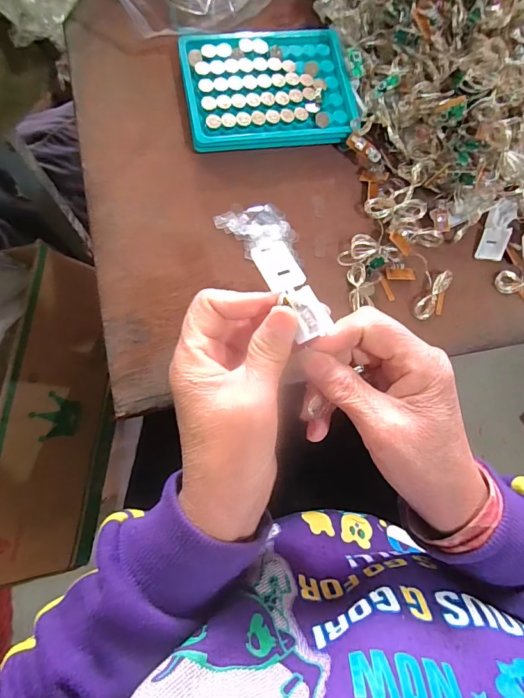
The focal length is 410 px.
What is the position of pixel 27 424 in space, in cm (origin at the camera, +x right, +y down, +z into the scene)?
(-29.2, 9.4, 50.5)

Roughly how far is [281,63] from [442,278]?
0.213 meters

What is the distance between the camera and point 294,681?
0.628 ft

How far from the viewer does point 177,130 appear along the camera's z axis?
12.90 inches

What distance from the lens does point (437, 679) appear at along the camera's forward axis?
183mm

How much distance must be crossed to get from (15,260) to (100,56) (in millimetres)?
363

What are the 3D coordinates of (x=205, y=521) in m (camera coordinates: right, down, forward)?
(-0.027, 0.084, 0.199)

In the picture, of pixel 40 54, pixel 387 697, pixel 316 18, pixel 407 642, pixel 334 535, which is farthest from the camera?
pixel 40 54

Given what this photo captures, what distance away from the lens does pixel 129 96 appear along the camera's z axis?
33.0 cm

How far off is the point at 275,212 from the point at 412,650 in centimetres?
28.6

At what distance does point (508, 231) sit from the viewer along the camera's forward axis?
1.091 feet

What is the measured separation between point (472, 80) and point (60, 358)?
533 mm

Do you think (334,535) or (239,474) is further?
(334,535)

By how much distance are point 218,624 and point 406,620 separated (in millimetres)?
96

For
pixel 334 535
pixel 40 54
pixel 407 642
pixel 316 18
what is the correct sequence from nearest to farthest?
pixel 407 642 → pixel 334 535 → pixel 316 18 → pixel 40 54

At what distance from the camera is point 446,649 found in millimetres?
198

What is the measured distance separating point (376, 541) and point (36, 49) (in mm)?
554

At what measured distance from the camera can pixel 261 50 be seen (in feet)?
1.072

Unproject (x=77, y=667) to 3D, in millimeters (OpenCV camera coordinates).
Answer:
(-93, 160, 205)

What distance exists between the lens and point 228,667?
19.8 cm

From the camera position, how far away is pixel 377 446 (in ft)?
0.648

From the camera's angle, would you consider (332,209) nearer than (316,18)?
Yes

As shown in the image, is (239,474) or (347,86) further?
(347,86)
